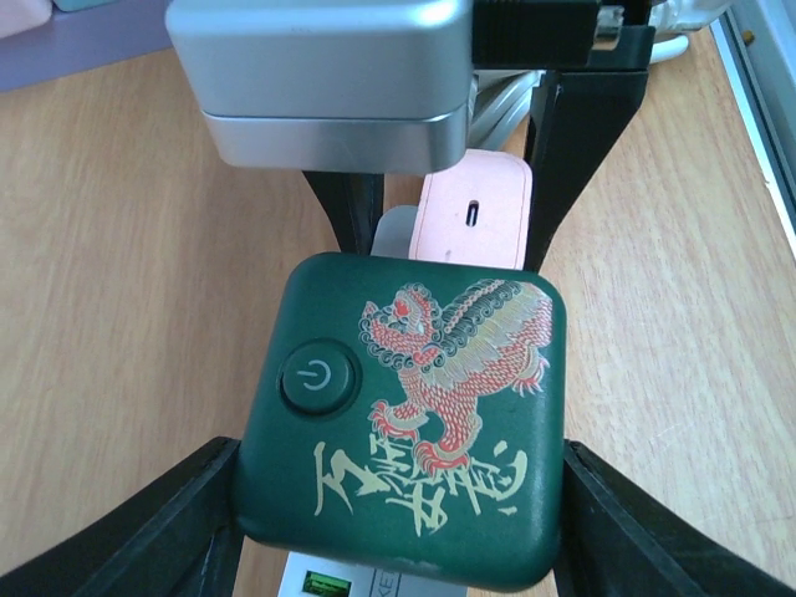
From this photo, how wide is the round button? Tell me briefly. Just about 0.5 inches.
